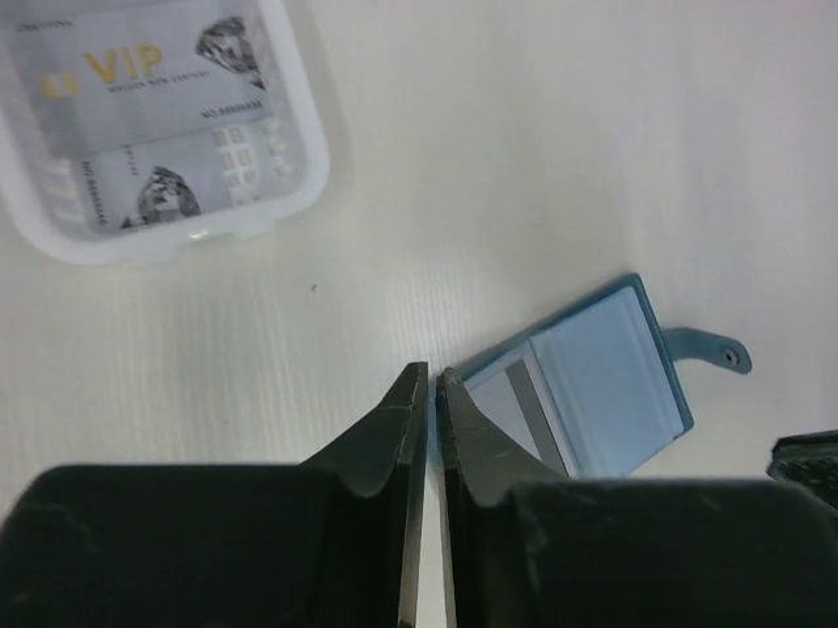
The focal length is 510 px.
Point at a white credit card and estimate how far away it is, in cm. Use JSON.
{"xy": [132, 75], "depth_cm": 20.3}
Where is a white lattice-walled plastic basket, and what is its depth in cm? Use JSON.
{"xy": [275, 156], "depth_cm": 22.5}
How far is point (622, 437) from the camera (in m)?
0.286
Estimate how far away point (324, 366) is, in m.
0.235
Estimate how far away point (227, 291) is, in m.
0.220
